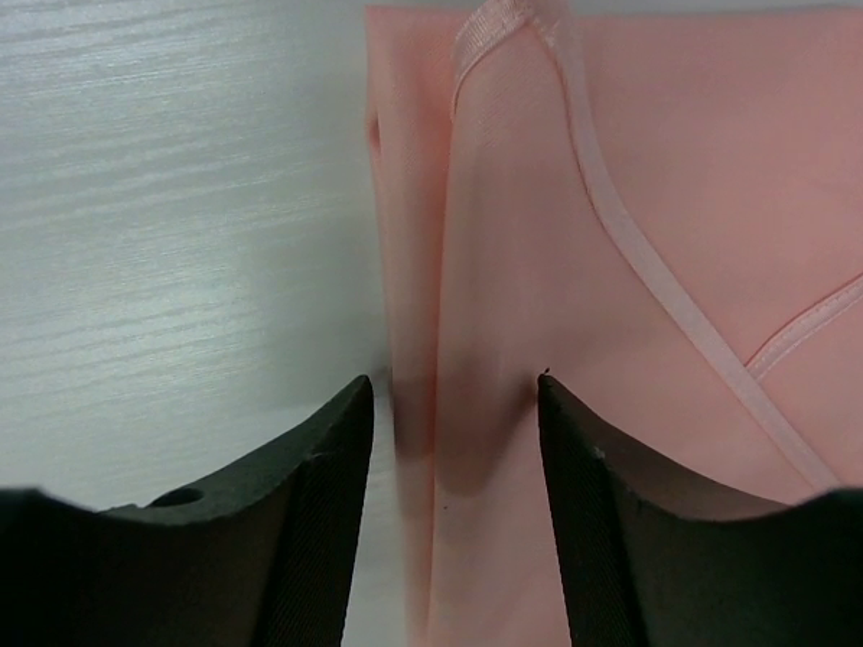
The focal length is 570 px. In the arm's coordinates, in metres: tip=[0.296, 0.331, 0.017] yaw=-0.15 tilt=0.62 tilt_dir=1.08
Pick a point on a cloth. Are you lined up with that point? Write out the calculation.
Cloth: at (661, 210)
Spot straight below the gripper: (450, 381)
Gap right in the image ≈ 0.058 m
Gap up in the image ≈ 0.043 m
Image right, in the arm's axes = (cos(yaw), sin(yaw)) = (cos(-0.15), sin(-0.15)) = (0.989, -0.149)
Image up, in the arm's axes = (-sin(yaw), cos(yaw)) = (0.149, 0.989)
Move = gap right × image right + gap up × image up = 0.058 × (0.989, -0.149) + 0.043 × (0.149, 0.989) = (0.064, 0.034) m
Target = tip + move = (0.296, 0.331) + (0.064, 0.034) = (0.360, 0.365) m
Distance to move = √(0.064² + 0.034²) = 0.072 m
Lined up (within 0.02 m)? 0.072 ≥ 0.02, so no
